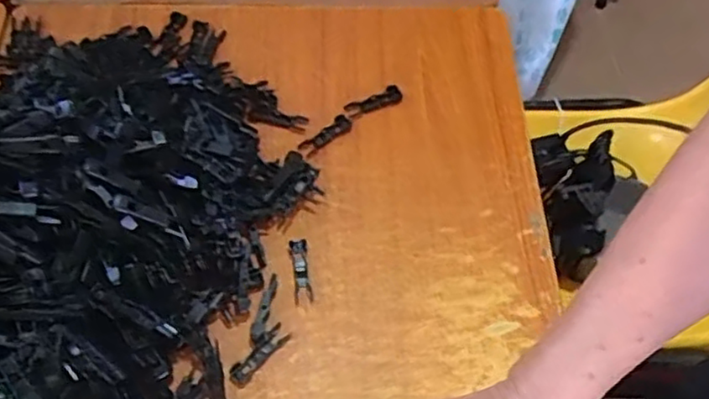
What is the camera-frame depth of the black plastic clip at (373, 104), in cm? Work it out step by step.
Edges: (345, 115), (401, 91)
True span across the line of sight: about 5.6 cm
Span in the image = sqrt((401 - 345)^2 + (115 - 91)^2) = 61 px
Focal length: about 670 px
Distance = focal length * true span / span in the image = 670 * 5.6 / 61 = 61.5 cm
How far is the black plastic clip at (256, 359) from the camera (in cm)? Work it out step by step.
Edges: (280, 325), (229, 379)
True span across the line of sight: about 5.6 cm
Span in the image = sqrt((280 - 229)^2 + (379 - 325)^2) = 74 px
Distance = focal length * true span / span in the image = 670 * 5.6 / 74 = 50.7 cm
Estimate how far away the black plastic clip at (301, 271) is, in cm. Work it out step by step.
Edges: (302, 238), (310, 302)
True span across the line of sight: about 5.1 cm
Span in the image = sqrt((310 - 302)^2 + (302 - 238)^2) = 64 px
Distance = focal length * true span / span in the image = 670 * 5.1 / 64 = 53.4 cm
